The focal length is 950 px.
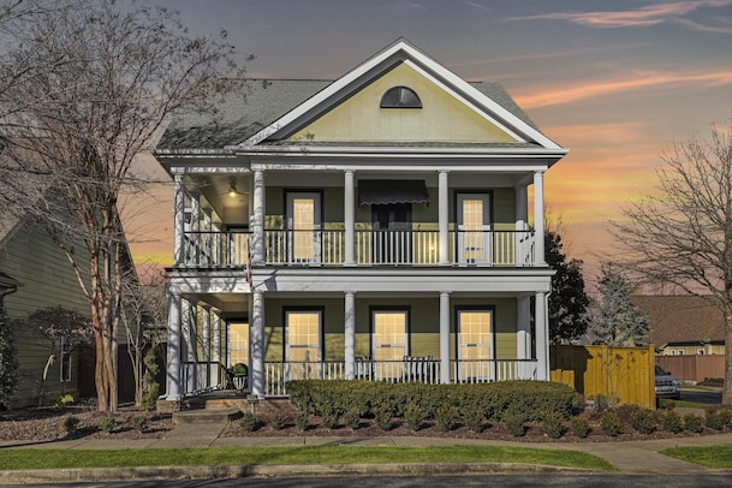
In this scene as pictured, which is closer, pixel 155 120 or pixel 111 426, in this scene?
pixel 111 426

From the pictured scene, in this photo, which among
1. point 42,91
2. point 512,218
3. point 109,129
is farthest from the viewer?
point 512,218

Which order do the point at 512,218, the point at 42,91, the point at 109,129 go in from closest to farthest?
the point at 42,91
the point at 109,129
the point at 512,218

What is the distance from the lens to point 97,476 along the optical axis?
15.5 m

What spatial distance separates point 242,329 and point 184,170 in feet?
20.3

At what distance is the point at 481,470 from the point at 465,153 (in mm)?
10319

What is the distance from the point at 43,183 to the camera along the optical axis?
16.3 meters

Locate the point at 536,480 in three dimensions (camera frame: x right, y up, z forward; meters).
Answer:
(2.70, -3.74, 15.04)

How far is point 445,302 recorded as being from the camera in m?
24.4

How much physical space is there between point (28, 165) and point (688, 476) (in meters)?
12.6

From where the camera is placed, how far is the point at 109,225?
74.5ft

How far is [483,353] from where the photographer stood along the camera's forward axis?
26.9m

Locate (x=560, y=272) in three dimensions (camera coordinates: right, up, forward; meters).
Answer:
(8.18, -1.19, 39.82)

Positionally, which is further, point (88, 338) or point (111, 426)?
point (88, 338)

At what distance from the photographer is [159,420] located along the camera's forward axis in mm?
21943

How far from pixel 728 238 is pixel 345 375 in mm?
11740

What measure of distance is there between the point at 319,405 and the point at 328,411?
30cm

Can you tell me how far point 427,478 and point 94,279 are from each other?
1139 cm

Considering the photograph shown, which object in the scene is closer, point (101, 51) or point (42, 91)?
point (42, 91)

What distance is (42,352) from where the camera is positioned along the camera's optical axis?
28.9m

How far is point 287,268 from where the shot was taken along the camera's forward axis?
24.2 m

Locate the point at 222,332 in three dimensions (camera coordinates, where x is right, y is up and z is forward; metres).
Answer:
(-4.29, -2.65, 28.54)

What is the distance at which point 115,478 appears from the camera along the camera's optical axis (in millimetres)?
15460
